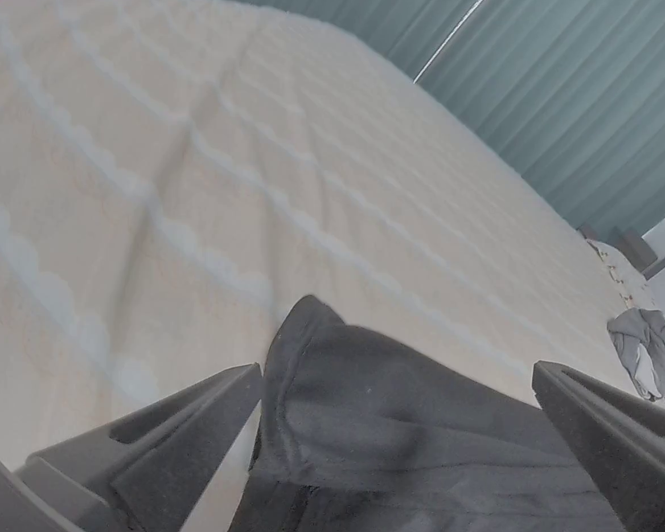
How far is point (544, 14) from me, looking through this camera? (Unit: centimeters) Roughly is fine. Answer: 83 centimeters, roughly.
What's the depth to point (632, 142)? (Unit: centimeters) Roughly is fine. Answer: It's about 98 centimeters away.
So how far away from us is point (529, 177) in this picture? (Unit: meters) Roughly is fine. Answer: The camera is 1.35 meters from point (529, 177).
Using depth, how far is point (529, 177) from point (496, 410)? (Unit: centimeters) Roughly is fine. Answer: It's about 162 centimeters.
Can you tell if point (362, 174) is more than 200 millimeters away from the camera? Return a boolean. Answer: true
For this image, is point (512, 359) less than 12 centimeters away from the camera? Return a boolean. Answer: false
